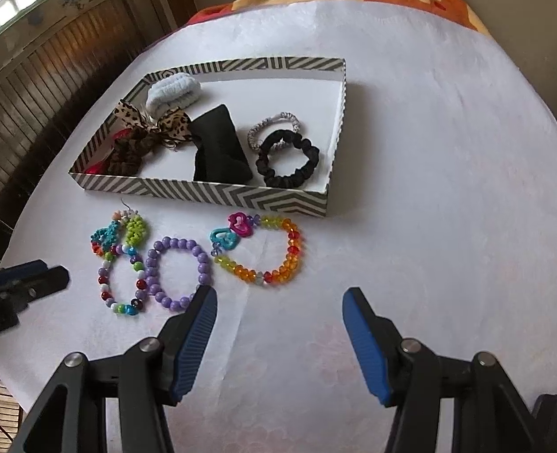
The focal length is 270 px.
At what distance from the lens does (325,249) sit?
21.8 centimetres

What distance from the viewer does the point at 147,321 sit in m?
0.21

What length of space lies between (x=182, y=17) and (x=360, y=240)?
902mm

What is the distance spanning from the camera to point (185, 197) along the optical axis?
0.25 meters

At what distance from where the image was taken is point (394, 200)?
231mm

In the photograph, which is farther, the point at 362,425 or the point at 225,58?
the point at 225,58

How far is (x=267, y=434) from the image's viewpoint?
154 mm

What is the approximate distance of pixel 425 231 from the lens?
212 millimetres

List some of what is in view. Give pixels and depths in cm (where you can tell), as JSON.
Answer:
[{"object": "black scrunchie", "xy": [287, 160], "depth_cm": 26.8}, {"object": "striped box", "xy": [210, 194], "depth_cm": 23.6}, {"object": "white tablecloth", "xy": [445, 140], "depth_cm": 25.7}, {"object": "pale blue scrunchie", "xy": [172, 92], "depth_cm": 32.2}, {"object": "purple bead bracelet", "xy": [177, 273]}]

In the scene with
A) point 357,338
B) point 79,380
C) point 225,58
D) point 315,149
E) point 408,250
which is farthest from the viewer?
point 225,58

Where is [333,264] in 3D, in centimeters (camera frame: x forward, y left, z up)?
(21.1, -4.3, -3.0)

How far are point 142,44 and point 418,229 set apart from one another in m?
0.84

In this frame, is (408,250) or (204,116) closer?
(408,250)

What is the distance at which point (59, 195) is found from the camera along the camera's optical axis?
31.4 cm

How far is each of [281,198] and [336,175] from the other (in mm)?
69

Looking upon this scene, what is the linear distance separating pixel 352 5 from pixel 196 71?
296mm

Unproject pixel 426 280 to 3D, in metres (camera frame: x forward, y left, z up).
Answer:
(0.192, -0.119, -0.043)

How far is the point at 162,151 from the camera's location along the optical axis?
30.9 centimetres
